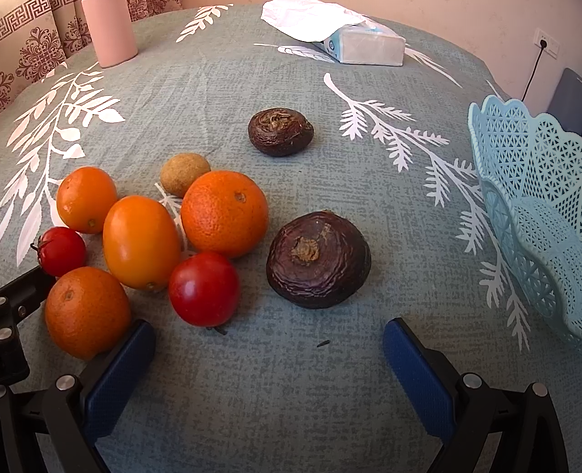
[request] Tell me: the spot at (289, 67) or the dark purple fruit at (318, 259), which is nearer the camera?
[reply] The dark purple fruit at (318, 259), I think.
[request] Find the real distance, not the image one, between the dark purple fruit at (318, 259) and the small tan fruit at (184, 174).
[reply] Somewhere around 0.081 m.
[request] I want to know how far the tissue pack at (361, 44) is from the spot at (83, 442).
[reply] About 0.360 m.
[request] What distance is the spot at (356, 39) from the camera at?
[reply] The spot at (356, 39) sits about 0.245 m away.
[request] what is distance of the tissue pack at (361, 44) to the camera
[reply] The tissue pack at (361, 44) sits about 0.252 m away.
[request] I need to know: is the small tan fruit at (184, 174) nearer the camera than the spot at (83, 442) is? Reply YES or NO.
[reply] NO
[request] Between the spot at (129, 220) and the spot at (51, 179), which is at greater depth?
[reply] That would be the spot at (51, 179).
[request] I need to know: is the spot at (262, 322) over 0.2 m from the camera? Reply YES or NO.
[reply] NO
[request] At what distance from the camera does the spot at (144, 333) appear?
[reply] 0.092 m.
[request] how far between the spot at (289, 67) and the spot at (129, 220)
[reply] That's roughly 0.233 m.
